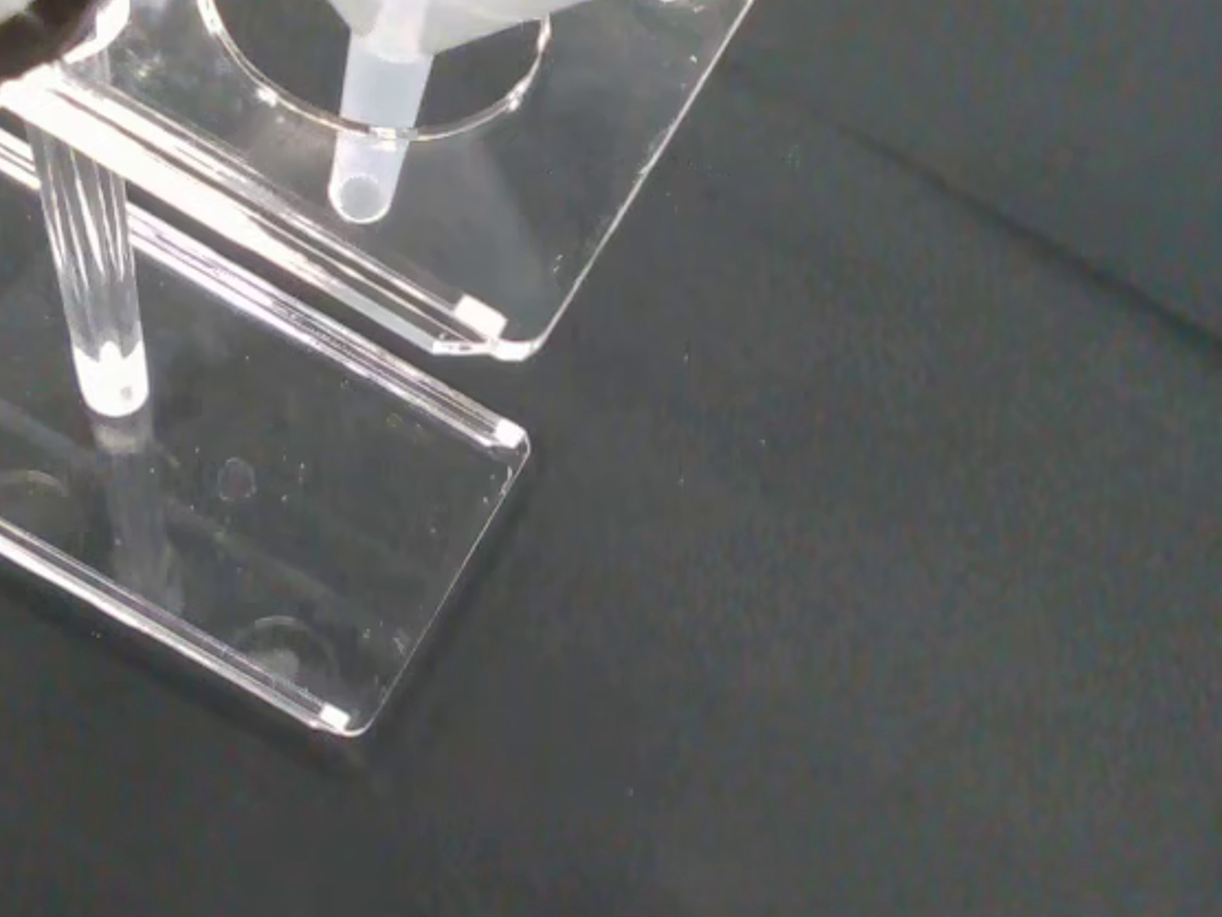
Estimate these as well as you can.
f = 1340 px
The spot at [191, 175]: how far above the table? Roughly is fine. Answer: roughly 7 inches
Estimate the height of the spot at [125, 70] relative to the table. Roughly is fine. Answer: roughly 7 inches
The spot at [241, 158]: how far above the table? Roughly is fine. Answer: roughly 7 inches
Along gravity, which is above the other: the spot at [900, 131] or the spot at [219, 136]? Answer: the spot at [219, 136]
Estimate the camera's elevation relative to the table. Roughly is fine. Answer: roughly 13 inches
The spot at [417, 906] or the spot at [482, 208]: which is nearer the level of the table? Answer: the spot at [417, 906]
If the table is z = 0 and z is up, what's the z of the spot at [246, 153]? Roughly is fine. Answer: roughly 7 inches
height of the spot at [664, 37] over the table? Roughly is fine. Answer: roughly 7 inches
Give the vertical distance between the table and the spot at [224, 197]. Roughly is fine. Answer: roughly 7 inches
